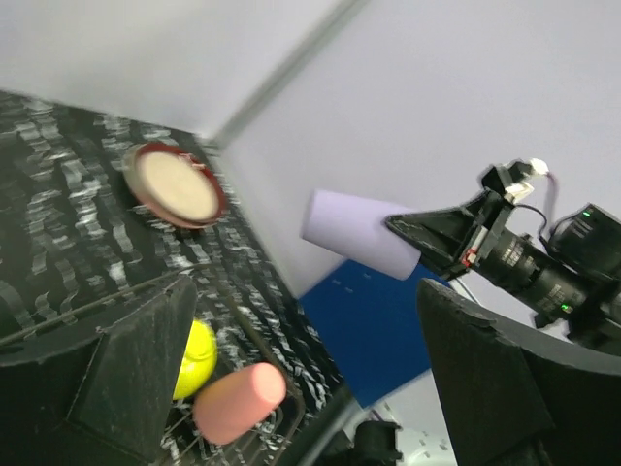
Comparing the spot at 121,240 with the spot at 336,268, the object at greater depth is the spot at 336,268.
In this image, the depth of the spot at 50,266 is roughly 48.3 centimetres.
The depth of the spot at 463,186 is 77.4 centimetres.
